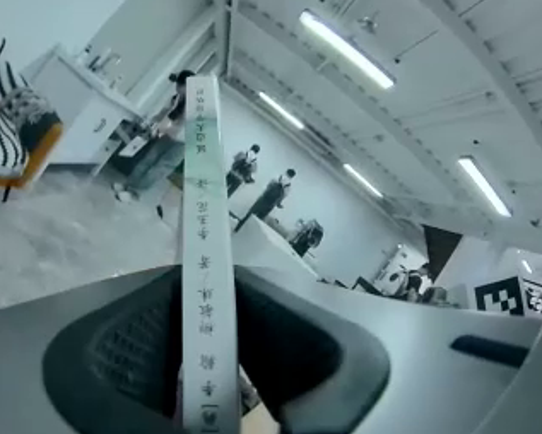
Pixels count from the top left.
- Estimate how far from the lens the point at x=45, y=176 is. Report lengths in m. Format: JSON
- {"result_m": 1.45}
- Which one is deeper in the image, the point at x=17, y=291 or the point at x=265, y=4? Format: JSON
- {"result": "point at x=265, y=4"}
- Depth check: is the point at x=135, y=185 in front of the point at x=250, y=125 from the camera's point of view? Format: JSON
- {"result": true}
